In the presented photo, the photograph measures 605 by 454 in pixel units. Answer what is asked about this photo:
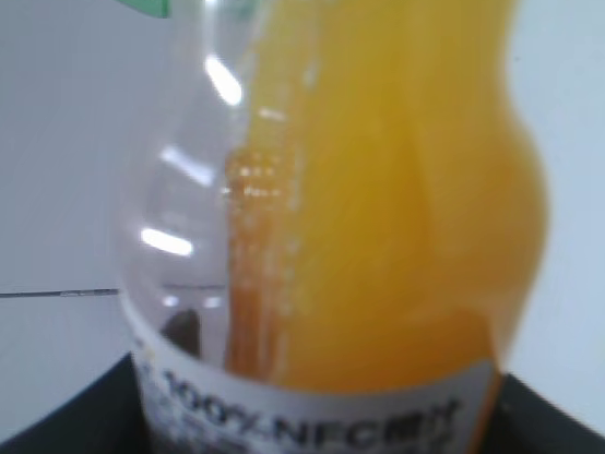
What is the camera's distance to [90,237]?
39.7cm

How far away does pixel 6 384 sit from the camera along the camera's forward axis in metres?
0.404

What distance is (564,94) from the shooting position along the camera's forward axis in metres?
0.217

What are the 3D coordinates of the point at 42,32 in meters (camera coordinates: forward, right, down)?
(0.377, -0.184, -0.138)

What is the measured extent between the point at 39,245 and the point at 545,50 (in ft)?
1.151

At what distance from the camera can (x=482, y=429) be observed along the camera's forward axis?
0.082 m

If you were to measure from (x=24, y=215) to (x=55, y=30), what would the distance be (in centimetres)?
13.5

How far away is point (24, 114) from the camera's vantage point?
383 millimetres

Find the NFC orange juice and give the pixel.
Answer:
(382, 217)

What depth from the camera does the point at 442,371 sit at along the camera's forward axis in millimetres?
102

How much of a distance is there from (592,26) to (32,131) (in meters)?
0.354

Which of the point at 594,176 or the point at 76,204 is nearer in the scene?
the point at 594,176

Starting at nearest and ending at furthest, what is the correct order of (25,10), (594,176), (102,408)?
(102,408) → (594,176) → (25,10)

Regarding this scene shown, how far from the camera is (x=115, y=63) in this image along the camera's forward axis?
38.3 cm

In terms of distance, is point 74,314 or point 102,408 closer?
point 102,408

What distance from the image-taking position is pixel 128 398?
84 mm

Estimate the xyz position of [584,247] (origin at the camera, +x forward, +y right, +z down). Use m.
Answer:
(0.205, 0.106, 0.008)

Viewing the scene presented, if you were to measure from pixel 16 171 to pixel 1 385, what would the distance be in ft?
0.524
